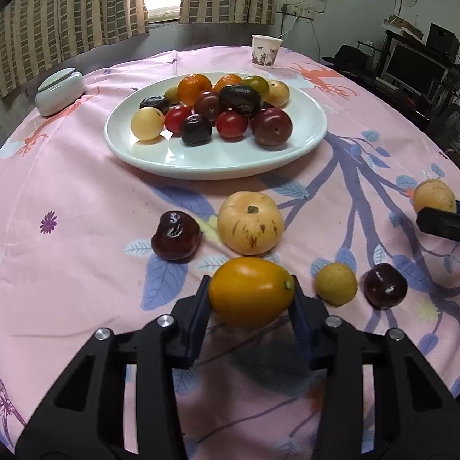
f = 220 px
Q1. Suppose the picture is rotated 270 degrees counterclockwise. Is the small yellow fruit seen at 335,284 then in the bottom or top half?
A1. Bottom.

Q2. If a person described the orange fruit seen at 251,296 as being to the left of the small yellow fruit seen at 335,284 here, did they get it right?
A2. Yes.

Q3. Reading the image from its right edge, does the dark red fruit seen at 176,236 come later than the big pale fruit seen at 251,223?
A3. Yes.

